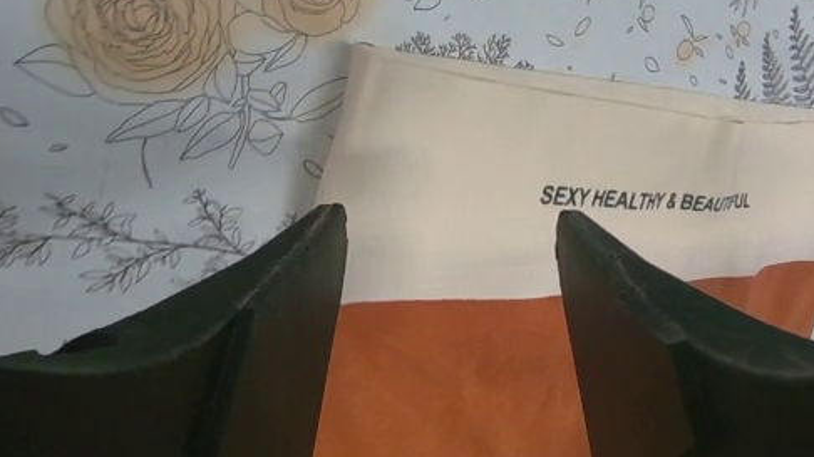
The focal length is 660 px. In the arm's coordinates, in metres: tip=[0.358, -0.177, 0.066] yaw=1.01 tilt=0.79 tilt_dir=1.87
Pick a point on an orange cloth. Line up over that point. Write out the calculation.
Orange cloth: at (453, 437)
Going straight down, the gripper lands at: (356, 160)
Offset right in the picture: about 0.032 m
Offset up in the picture: about -0.112 m
Picture right, in the arm's axes = (cos(yaw), sin(yaw)) = (cos(1.01), sin(1.01)) = (0.532, 0.847)
Picture up, in the arm's axes = (-sin(yaw), cos(yaw)) = (-0.847, 0.532)
Move = offset right * picture right + offset up * picture up = 0.032 * (0.532, 0.847) + (-0.112) * (-0.847, 0.532) = (0.112, -0.032) m
New position = tip + move = (0.358, -0.177) + (0.112, -0.032) = (0.470, -0.209) m
Length of the move = sqrt(0.112^2 + (-0.032)^2) = 0.116 m
Lined up to begin with (within 0.02 m)? 0.116 >= 0.02, so no
